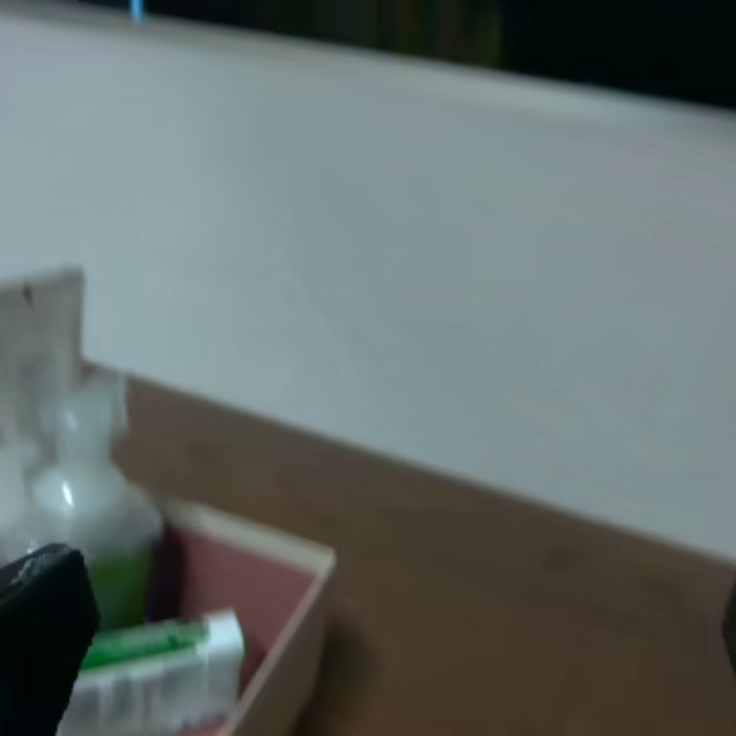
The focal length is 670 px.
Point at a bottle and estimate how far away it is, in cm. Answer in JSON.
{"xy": [93, 514], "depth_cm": 30.1}
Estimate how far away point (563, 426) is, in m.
0.609
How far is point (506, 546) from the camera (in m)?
0.562
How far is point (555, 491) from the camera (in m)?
0.630
